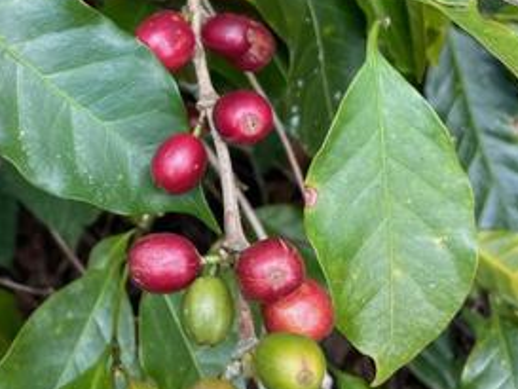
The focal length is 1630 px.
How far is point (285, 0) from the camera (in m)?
0.398
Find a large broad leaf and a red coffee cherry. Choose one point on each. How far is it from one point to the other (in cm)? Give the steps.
Large broad leaf: at (389, 219), depth ≈ 31.5 cm
Red coffee cherry: at (300, 312), depth ≈ 32.1 cm
Offset across the image ≈ 2.5 cm
Depth offset = 32.1 − 31.5 = 0.6 cm
Total distance = √(offset across the image² + depth offset²) = √(2.5² + 0.6²) = 2.6 cm
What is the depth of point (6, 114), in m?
0.322
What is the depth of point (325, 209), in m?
0.314
